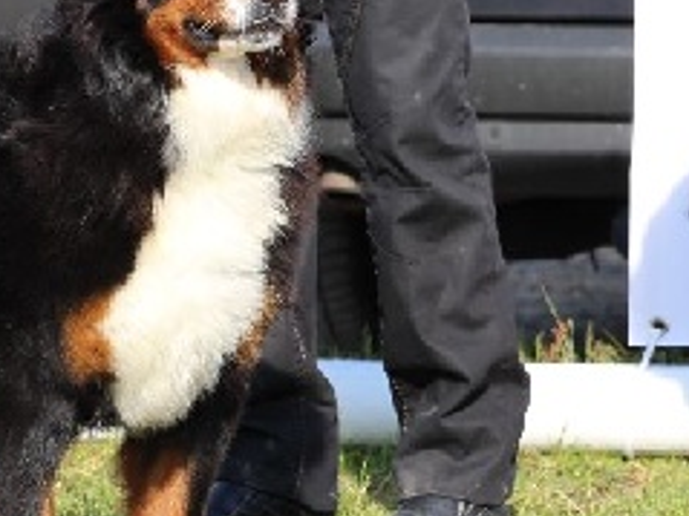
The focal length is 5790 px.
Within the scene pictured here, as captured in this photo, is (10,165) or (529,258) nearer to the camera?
(10,165)

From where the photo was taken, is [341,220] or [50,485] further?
[341,220]

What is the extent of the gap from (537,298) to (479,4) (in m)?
1.23

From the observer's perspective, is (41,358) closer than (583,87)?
Yes

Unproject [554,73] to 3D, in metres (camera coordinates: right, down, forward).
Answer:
(0.45, -0.40, 12.42)

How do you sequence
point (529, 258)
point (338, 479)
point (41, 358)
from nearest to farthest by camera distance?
point (41, 358), point (338, 479), point (529, 258)

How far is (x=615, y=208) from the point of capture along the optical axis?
14149 mm

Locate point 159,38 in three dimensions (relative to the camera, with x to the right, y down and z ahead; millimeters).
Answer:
(-279, -331, 8748)

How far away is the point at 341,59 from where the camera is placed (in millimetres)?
10061

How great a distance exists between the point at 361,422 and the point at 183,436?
291cm

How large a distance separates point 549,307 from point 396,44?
3.40m

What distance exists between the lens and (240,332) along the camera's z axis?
898 centimetres

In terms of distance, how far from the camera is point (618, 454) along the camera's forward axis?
12009mm

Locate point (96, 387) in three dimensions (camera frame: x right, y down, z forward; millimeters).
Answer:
(-379, 199, 8859)

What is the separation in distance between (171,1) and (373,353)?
4864mm

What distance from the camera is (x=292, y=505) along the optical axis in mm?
10601

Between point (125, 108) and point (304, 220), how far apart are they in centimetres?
51

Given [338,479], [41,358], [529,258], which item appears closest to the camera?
[41,358]

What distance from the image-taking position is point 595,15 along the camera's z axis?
41.1 ft

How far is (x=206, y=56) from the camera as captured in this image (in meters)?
8.75

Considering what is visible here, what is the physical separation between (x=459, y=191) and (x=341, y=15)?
0.41m

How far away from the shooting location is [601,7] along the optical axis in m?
12.5

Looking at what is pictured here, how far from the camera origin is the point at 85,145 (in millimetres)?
8796
